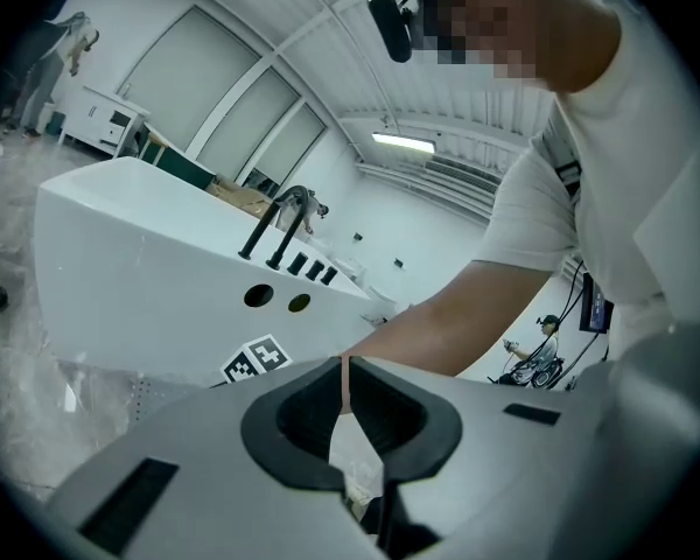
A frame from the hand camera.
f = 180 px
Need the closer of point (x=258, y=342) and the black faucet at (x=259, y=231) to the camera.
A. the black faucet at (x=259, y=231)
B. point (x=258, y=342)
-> B.
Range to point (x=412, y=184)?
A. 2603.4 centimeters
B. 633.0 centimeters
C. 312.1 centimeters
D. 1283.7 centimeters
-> C.
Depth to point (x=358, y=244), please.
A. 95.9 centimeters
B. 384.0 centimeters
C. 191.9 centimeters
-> B.
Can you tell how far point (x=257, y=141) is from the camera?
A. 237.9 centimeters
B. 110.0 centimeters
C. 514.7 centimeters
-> A.
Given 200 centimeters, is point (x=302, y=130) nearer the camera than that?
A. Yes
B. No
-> B.
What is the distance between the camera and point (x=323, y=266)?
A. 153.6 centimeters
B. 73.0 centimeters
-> B.
